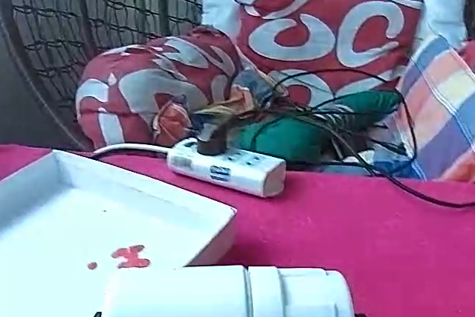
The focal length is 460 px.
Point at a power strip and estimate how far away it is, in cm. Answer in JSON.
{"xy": [253, 173], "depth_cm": 47.3}
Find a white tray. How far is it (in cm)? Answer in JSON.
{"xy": [5, 295], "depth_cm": 36.8}
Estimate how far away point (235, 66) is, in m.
0.829
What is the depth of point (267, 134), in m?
0.627
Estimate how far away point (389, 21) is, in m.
0.813
